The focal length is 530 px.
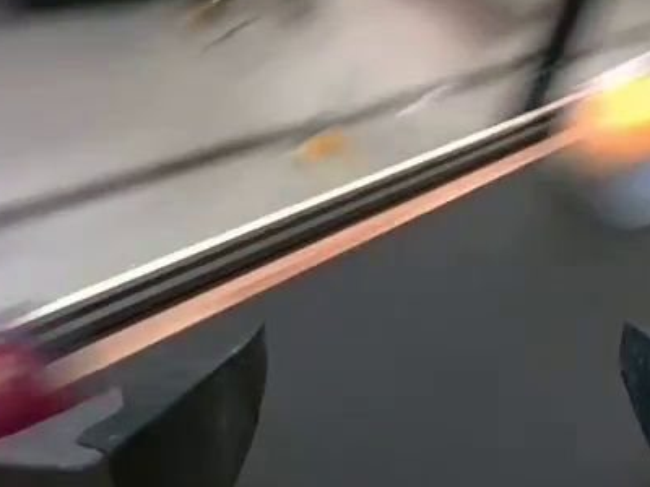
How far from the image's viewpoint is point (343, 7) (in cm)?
255.3

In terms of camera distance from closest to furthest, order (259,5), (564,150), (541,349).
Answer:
1. (541,349)
2. (564,150)
3. (259,5)

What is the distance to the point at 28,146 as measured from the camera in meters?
1.707

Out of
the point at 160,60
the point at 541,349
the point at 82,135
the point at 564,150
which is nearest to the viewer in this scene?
the point at 541,349

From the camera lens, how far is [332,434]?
30.2 cm

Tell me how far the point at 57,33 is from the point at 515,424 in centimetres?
232.1

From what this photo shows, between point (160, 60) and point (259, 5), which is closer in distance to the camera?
point (160, 60)

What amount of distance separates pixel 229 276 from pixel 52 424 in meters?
0.303

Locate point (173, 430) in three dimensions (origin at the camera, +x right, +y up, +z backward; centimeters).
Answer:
(-2.0, -2.5, -7.3)

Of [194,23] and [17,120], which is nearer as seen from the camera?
[17,120]

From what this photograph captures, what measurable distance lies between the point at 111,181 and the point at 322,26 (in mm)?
1269

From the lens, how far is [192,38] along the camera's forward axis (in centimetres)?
223.2

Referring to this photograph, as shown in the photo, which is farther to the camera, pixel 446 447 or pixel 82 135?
pixel 82 135

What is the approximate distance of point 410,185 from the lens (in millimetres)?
430

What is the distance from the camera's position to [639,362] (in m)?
0.092

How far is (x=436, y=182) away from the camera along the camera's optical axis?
0.443 metres

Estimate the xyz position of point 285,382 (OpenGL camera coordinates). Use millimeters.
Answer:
(-23, -84, -323)

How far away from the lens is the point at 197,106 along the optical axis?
1.934 metres

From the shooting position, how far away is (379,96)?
2083 millimetres

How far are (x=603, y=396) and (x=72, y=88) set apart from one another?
201.2 centimetres

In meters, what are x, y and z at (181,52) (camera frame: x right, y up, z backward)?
(-0.547, 0.742, -2.147)

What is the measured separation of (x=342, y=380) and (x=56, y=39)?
2.214 m

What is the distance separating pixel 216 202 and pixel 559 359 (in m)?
1.374
